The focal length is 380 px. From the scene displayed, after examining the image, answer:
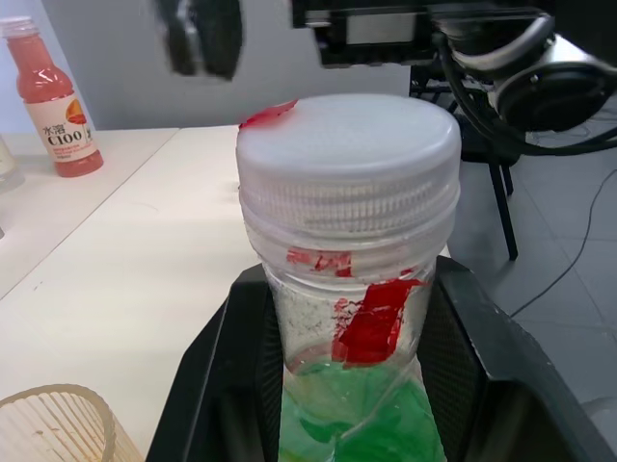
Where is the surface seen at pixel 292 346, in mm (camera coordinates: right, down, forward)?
(-3, 23, 74)

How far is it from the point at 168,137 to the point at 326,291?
0.626 meters

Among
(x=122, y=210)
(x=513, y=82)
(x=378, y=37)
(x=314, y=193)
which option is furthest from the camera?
(x=122, y=210)

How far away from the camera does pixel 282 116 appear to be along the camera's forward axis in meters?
0.068

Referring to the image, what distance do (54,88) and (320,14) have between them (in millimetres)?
503

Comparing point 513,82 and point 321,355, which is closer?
point 321,355

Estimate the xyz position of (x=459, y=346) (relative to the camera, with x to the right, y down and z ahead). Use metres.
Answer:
(0.024, 0.019, 0.060)

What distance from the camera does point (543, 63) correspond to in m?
0.224

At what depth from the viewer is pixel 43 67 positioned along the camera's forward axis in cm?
47.3

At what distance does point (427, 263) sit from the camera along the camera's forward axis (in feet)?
0.208

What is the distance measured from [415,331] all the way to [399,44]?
0.094 metres

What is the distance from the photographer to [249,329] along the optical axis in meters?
0.063

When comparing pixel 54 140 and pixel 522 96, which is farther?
pixel 54 140

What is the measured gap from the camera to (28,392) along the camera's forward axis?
149 mm

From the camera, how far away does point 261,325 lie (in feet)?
0.208

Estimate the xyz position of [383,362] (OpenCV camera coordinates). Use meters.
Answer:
(0.014, 0.025, 0.072)

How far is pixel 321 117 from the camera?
67mm

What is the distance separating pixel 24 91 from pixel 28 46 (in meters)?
0.054

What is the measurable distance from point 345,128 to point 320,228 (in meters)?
0.018

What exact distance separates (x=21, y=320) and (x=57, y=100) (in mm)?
313

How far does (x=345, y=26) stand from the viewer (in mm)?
119

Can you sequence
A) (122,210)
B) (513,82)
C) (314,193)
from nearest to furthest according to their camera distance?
(314,193) < (513,82) < (122,210)

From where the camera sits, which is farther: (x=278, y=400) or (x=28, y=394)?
(x=28, y=394)
